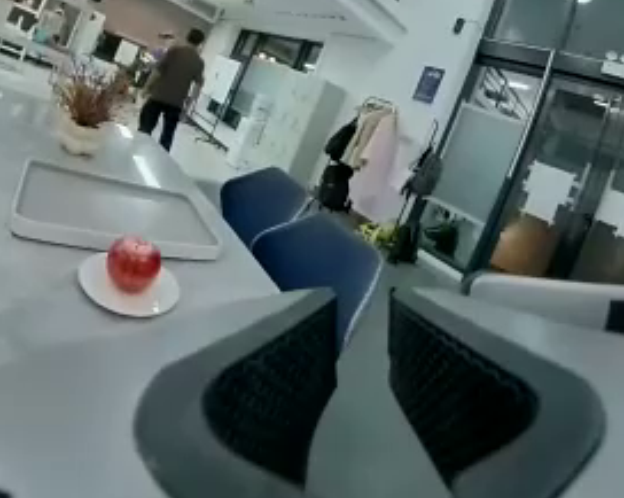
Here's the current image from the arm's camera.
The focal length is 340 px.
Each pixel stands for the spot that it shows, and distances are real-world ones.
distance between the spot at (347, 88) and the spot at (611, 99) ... 10.7 ft
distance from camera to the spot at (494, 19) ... 10.3 ft
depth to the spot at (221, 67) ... 18.8 ft
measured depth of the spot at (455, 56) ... 10.8 ft
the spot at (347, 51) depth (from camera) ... 14.3 ft
